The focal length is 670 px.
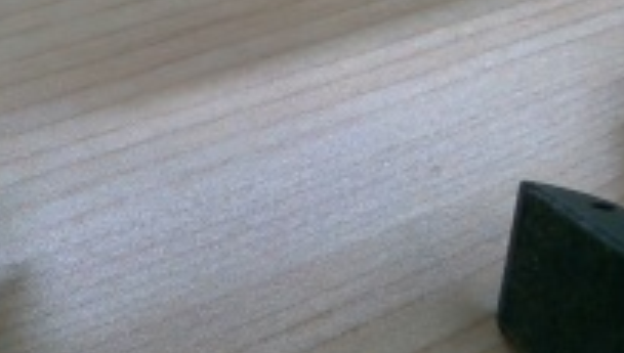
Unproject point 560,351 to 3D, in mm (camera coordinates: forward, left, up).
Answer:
(85, -29, -21)

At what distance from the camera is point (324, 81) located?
0.127 meters

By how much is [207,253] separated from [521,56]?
0.240ft

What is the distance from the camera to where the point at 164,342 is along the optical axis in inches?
3.87

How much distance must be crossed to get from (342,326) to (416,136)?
0.039m

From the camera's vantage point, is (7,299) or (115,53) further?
(115,53)

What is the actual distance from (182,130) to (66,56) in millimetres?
28

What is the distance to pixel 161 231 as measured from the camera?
10.7 cm

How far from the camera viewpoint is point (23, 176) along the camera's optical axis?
0.107 m

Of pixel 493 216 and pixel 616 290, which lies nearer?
pixel 616 290

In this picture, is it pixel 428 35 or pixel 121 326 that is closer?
pixel 121 326

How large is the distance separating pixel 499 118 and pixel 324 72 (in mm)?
33

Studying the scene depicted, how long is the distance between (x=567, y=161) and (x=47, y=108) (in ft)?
0.305

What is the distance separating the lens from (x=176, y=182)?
0.365 ft

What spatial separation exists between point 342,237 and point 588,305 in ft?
0.134

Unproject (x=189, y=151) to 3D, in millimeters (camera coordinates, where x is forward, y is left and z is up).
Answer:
(115, 22, 4)

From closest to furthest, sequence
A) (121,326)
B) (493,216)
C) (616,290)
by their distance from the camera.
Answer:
(616,290) → (121,326) → (493,216)

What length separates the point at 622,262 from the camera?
76mm

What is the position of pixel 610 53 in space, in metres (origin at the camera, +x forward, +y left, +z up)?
(0.141, -0.056, 0.024)

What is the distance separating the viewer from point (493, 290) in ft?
0.369

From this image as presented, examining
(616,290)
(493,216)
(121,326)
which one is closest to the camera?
(616,290)

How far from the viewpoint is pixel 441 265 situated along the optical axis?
0.371 ft

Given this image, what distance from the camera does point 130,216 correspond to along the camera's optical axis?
10.7cm
